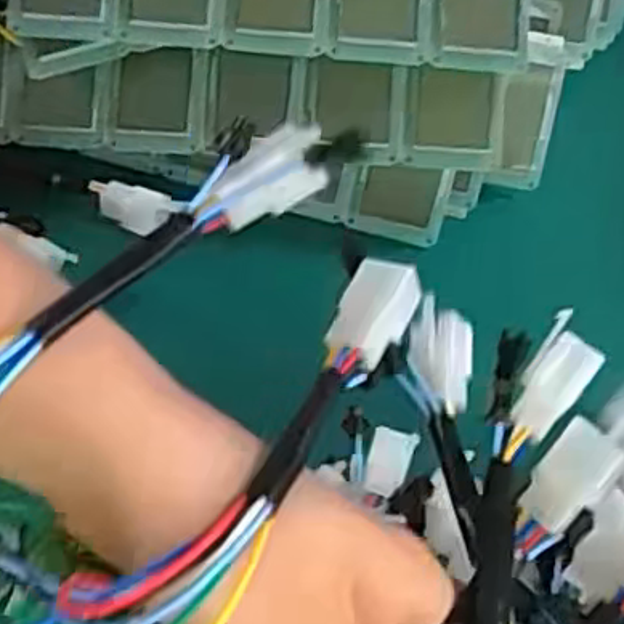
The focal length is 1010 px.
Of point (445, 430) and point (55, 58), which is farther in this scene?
point (55, 58)

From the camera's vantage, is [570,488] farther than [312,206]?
No

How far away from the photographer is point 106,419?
9.97 inches

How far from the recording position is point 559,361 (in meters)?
0.291

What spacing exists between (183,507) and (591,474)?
111mm

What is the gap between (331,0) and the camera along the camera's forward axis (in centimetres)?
46.8

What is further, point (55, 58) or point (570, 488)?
point (55, 58)

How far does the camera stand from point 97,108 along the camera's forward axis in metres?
0.499

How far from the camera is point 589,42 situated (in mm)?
562

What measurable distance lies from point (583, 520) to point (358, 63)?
0.850 ft

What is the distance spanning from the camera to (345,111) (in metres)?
0.483

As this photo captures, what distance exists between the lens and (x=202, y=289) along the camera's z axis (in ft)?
1.788

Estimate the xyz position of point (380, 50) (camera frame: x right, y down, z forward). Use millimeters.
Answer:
(33, -124, 474)

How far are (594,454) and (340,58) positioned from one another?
259 mm

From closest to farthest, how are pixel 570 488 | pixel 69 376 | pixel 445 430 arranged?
pixel 69 376, pixel 570 488, pixel 445 430

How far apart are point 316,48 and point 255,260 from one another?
0.399 feet

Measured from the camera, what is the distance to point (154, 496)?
0.839 feet

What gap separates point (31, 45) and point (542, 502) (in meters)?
0.321

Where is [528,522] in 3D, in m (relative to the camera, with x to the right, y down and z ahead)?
(0.060, 0.058, 0.287)

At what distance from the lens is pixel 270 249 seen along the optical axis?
534 mm

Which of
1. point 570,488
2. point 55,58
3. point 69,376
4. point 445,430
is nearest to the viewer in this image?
point 69,376

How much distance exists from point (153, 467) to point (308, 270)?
0.961 ft

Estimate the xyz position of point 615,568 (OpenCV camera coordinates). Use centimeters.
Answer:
(10.6, 8.9, 36.3)
